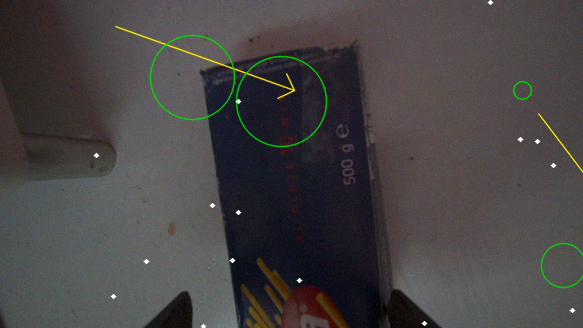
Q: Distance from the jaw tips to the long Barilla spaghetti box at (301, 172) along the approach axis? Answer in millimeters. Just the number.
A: 20
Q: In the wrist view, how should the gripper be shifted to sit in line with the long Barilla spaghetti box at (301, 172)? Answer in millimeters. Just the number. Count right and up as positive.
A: [7, 49]
